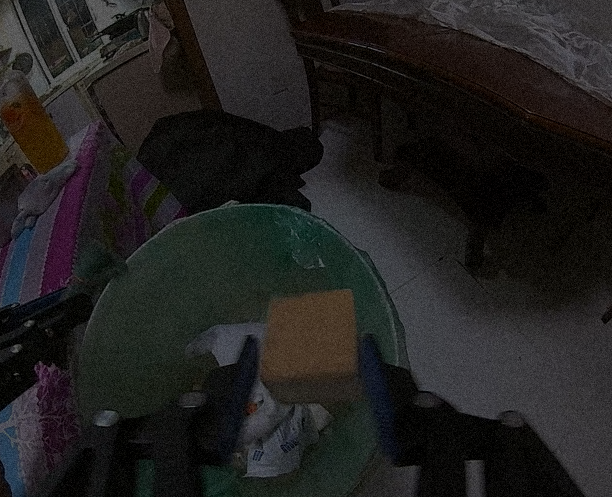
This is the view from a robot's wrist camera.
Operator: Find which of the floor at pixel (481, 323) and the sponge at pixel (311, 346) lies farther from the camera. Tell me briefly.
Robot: It would be the floor.
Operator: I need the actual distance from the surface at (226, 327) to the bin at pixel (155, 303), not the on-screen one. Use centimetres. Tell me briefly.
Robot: Looks like 7.3 centimetres.
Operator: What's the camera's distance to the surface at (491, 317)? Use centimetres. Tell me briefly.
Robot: Somewhere near 79.9 centimetres.
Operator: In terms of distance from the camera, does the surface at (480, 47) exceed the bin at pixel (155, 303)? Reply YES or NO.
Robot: YES
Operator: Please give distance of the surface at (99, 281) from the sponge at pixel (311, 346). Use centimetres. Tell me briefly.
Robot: 14.7 centimetres
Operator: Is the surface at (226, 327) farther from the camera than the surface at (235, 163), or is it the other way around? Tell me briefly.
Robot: The surface at (235, 163) lies farther out.
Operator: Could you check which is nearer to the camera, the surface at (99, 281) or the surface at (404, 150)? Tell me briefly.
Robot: It's the surface at (99, 281).
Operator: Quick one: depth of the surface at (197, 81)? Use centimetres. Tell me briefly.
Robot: I'd say 121.8 centimetres.
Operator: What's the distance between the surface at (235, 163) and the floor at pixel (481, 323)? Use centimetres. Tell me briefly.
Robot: Straight line: 112.7 centimetres.
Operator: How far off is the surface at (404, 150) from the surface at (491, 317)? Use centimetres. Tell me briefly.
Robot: Just about 69.3 centimetres.
